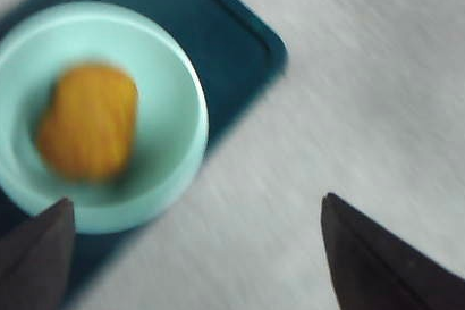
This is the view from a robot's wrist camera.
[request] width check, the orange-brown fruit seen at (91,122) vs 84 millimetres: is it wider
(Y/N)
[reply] N
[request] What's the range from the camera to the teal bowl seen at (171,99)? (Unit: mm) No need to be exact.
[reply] 317
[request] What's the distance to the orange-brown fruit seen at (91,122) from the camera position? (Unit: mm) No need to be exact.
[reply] 296
